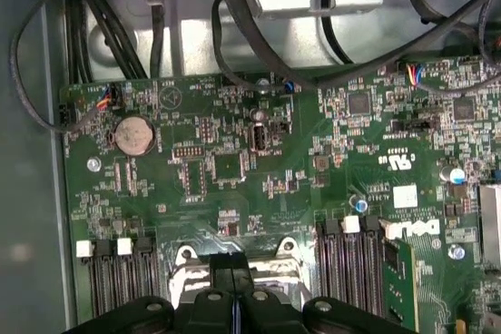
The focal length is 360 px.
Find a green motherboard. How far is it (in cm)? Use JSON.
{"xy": [209, 165], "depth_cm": 19.6}
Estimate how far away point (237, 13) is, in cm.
12.6
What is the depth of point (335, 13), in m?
0.123
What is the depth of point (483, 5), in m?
0.185
